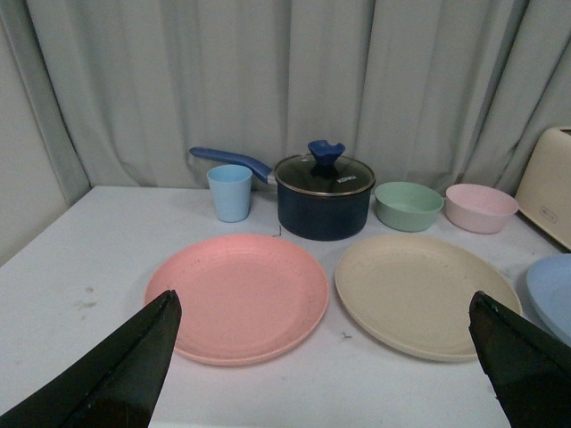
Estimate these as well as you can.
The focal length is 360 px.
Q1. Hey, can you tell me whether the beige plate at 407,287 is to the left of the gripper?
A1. No.

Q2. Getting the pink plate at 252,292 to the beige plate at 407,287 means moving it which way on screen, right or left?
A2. Right.

